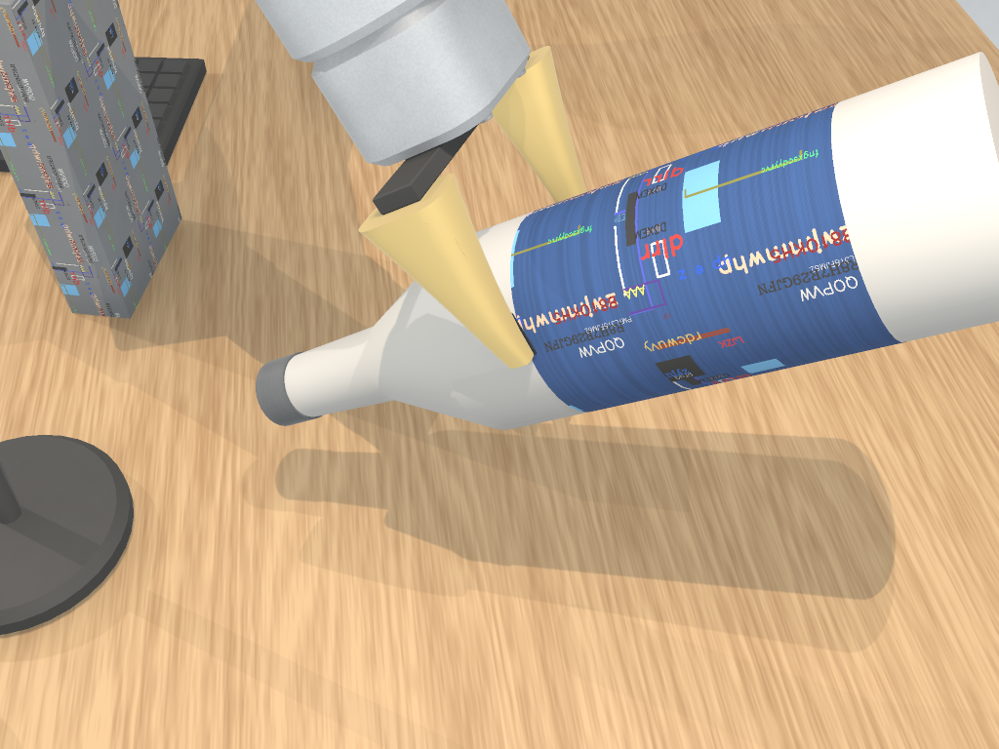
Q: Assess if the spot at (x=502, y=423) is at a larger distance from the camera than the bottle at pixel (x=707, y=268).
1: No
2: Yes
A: 2
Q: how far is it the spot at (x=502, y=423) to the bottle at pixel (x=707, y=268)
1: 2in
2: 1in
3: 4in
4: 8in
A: 3
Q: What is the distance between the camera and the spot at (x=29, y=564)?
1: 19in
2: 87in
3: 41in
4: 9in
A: 1
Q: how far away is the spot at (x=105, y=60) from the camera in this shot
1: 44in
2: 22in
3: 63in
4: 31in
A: 2
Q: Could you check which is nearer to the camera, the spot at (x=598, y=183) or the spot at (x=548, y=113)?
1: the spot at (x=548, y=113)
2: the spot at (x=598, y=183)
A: 1
